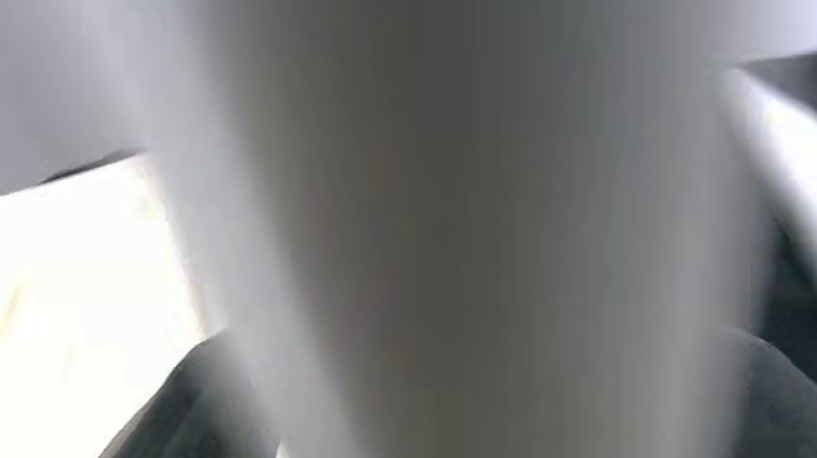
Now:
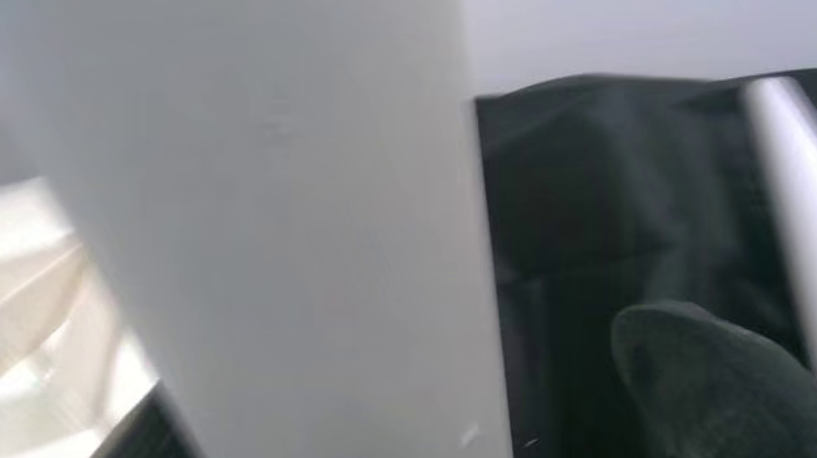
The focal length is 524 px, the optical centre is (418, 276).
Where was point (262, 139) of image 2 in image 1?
out of view
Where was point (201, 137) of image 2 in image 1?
out of view
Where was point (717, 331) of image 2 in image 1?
on the gripper
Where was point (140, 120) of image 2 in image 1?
out of view
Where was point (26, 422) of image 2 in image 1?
out of view
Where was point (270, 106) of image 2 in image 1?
out of view
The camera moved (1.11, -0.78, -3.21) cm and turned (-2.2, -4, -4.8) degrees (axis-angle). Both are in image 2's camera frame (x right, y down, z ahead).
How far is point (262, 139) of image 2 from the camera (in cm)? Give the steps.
Same point in image 1: out of view, so can't triangulate
Depth ≈ 4.2 cm
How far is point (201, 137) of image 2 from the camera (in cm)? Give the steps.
Same point in image 1: out of view, so can't triangulate
Depth ≈ 4.2 cm
